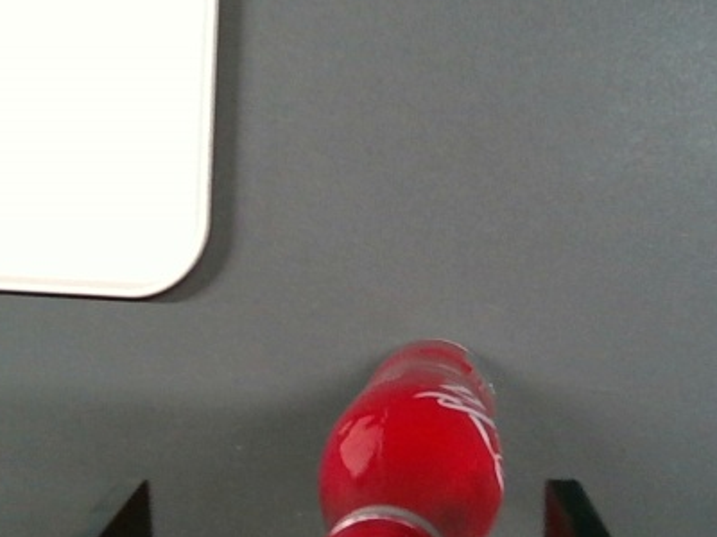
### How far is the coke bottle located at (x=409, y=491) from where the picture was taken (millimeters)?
Approximately 164mm.

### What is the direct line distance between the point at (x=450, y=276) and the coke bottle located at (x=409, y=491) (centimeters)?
Approximately 14.3cm.

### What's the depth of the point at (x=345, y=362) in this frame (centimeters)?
Approximately 30.1cm.

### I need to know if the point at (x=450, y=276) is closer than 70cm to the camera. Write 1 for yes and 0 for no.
1

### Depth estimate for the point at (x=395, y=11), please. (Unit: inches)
Approximately 11.7in.

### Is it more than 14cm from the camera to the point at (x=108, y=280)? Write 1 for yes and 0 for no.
1

